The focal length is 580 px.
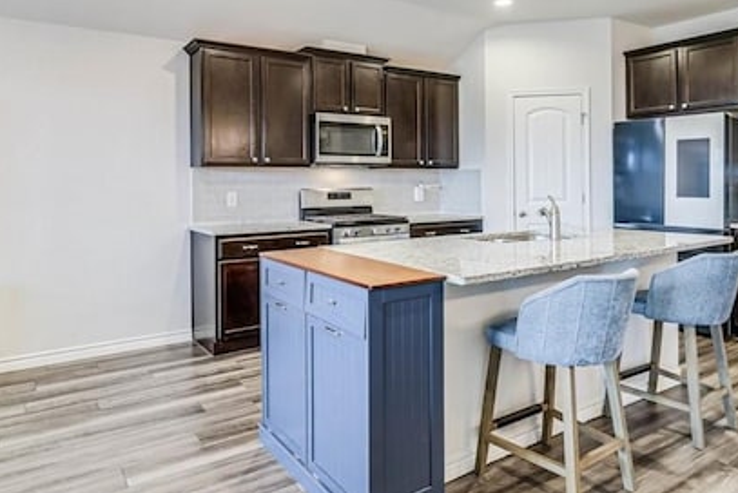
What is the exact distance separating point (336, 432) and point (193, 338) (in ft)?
9.35

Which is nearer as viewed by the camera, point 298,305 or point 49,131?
point 298,305

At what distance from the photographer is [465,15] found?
4.97m

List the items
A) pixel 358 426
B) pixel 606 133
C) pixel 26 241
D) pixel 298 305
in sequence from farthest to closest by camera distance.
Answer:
pixel 606 133 → pixel 26 241 → pixel 298 305 → pixel 358 426

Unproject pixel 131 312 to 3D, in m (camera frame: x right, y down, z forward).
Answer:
(-1.81, 0.49, 4.59)

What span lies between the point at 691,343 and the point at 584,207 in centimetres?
247

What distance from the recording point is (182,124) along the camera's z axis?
465cm

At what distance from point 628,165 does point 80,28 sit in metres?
4.49

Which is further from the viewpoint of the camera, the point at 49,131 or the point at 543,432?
the point at 49,131

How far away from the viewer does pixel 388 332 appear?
2093mm

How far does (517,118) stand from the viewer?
5.31 metres

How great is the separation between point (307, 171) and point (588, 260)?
127 inches

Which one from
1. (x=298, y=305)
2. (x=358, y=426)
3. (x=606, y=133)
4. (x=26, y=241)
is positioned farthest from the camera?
(x=606, y=133)

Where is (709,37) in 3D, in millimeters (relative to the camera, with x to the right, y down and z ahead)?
(2795, -1715, 4566)

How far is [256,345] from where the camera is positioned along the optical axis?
179 inches

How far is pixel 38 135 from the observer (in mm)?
4140

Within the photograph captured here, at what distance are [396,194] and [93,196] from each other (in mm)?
2751

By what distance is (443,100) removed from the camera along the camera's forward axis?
571cm

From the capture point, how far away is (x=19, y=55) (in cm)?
403

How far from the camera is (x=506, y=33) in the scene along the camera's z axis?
5.26 meters

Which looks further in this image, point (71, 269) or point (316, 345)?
point (71, 269)

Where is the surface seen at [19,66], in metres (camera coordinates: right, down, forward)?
(-2.42, -1.26, 4.03)

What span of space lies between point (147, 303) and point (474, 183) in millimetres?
3214
